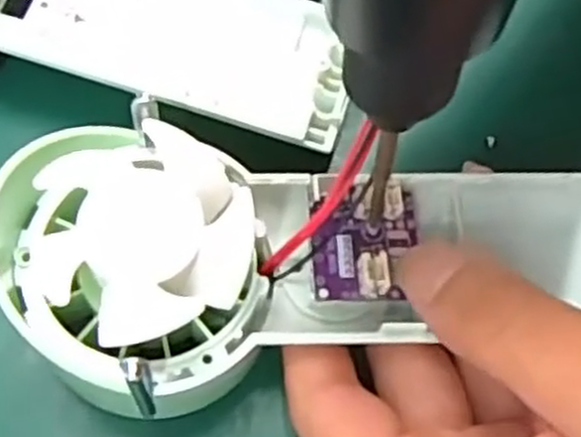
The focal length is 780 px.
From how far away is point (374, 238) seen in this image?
0.626 feet

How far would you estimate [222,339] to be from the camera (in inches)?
6.96

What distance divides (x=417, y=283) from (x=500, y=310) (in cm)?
2.7

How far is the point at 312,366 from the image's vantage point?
7.18 inches

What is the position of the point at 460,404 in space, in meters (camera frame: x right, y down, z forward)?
(0.039, 0.042, 0.184)

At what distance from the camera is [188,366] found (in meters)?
0.17

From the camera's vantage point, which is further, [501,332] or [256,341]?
[256,341]

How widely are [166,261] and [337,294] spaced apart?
4.3cm

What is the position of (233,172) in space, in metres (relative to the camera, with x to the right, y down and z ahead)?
(-0.014, -0.011, 0.194)

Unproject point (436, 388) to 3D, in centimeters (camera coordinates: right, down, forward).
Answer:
(3.3, 3.9, 18.5)

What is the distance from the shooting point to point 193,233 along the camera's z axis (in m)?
0.17

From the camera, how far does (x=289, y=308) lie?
7.55 inches

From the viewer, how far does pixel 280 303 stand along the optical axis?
19.2cm

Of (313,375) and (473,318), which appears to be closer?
(473,318)

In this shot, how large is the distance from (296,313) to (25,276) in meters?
0.07

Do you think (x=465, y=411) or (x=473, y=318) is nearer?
(x=473, y=318)

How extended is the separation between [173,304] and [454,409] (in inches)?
2.76

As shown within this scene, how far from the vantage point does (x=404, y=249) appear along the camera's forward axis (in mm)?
190

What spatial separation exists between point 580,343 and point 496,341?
0.02 metres

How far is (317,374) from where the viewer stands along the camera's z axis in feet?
0.59
